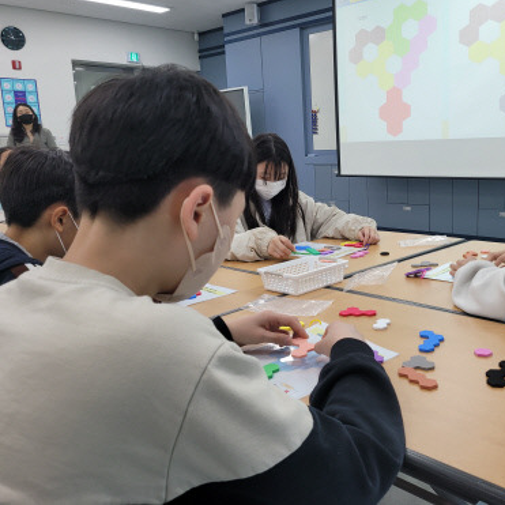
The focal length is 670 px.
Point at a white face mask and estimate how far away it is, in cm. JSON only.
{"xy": [200, 264], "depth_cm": 98.7}
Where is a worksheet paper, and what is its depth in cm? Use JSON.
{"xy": [207, 294], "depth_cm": 170.0}
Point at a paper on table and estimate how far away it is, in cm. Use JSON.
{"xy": [301, 368], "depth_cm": 122.7}
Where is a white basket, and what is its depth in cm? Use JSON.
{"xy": [302, 275], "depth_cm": 165.8}
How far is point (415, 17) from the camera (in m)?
3.955
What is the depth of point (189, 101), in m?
0.893
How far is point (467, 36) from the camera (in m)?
3.739
